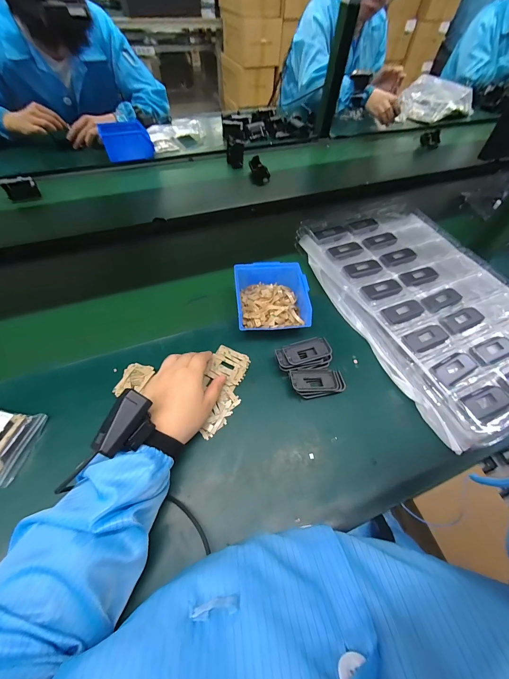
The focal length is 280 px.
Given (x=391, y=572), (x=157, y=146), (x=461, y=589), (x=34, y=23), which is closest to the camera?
(x=461, y=589)

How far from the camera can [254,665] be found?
169 millimetres

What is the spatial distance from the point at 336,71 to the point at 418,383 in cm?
94.7

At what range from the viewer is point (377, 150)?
110.1 centimetres

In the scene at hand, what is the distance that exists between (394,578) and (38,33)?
1189 millimetres

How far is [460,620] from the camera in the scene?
184mm

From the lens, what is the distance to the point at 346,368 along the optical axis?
470mm

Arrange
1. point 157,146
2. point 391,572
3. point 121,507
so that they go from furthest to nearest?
point 157,146 > point 121,507 > point 391,572

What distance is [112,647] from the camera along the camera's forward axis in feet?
0.567

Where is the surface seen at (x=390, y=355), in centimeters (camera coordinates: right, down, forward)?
(23.0, 2.7, 47.1)

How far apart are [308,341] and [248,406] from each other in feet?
0.476

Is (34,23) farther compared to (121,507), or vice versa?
(34,23)

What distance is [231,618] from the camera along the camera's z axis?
7.48 inches

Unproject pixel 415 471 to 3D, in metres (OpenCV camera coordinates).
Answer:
(0.222, 0.182, 0.387)

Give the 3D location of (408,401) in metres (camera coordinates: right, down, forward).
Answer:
(0.242, 0.098, 0.440)

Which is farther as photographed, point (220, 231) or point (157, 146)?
point (157, 146)

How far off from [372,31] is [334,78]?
0.526 metres

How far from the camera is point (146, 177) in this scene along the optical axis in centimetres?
83.0

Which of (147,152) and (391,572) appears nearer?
(391,572)

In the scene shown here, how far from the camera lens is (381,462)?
39.0cm

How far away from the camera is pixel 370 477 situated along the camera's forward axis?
0.381 meters

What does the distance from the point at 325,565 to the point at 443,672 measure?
83 mm

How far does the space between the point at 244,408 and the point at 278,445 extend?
0.072m
